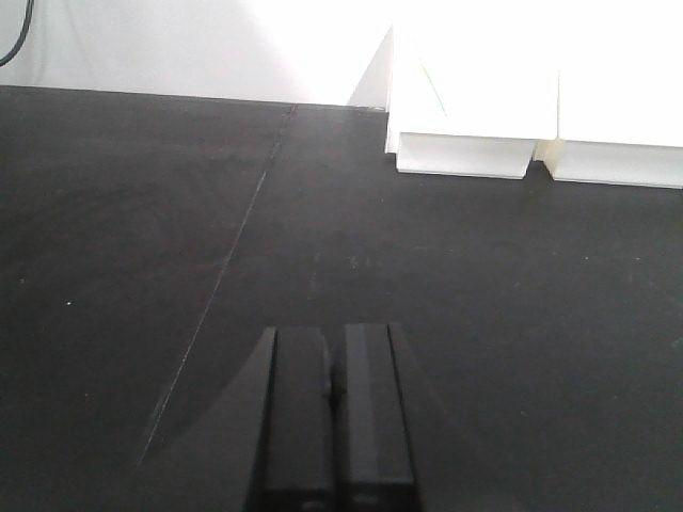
Which has the lower depth value, the surface at <189, 35> or the surface at <258, 147>? Answer: The surface at <258, 147>.
Along the camera's optical axis, how much farther is the surface at <110, 223> than the surface at <114, 323> (millimetres)? Answer: 100 millimetres.
need distance the surface at <110, 223> to the surface at <231, 366>
(in millimetres) Answer: 197 millimetres.
From where this photo was taken, how far away is the surface at <362, 75> (millimetres)? Answer: 701 millimetres.
What's the depth to the surface at <232, 259> (millimetres)? Answer: 406 millimetres.
